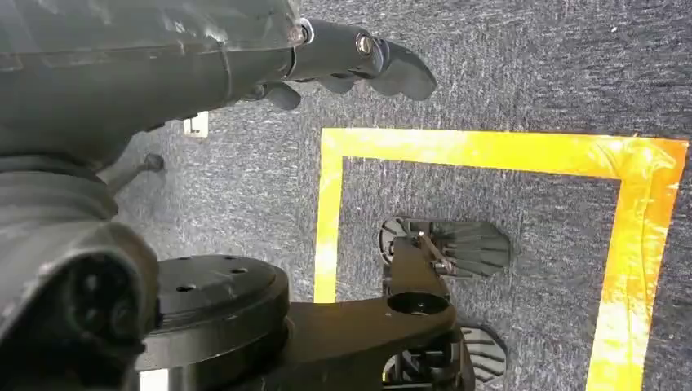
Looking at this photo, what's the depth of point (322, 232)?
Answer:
Approximately 75.7 cm
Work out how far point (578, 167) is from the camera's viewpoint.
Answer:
Approximately 47.9 cm
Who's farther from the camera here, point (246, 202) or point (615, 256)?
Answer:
Point (246, 202)
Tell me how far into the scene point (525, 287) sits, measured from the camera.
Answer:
Approximately 53.1 cm
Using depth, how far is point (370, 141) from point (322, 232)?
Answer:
Approximately 22.6 cm
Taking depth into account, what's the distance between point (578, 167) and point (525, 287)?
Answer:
Approximately 19.2 cm
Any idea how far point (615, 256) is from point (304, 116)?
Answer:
Approximately 59.7 cm
